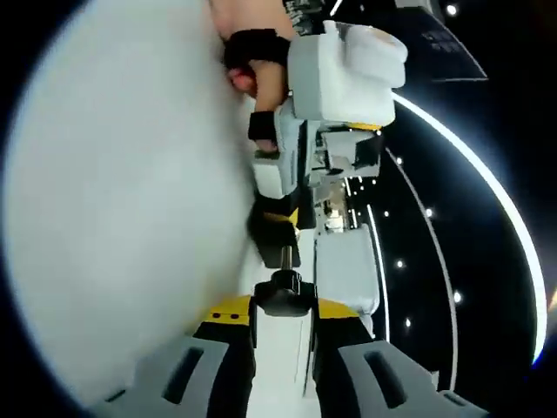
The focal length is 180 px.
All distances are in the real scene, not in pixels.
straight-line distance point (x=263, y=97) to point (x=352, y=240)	84.3 centimetres
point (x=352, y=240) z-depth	84.5 centimetres
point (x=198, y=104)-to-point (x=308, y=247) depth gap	54.3 centimetres
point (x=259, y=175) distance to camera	13.2 centimetres
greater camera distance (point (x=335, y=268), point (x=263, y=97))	point (x=335, y=268)
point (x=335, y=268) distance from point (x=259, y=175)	75.1 centimetres
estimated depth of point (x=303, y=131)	14.4 centimetres
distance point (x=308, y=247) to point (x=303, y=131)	52.5 centimetres
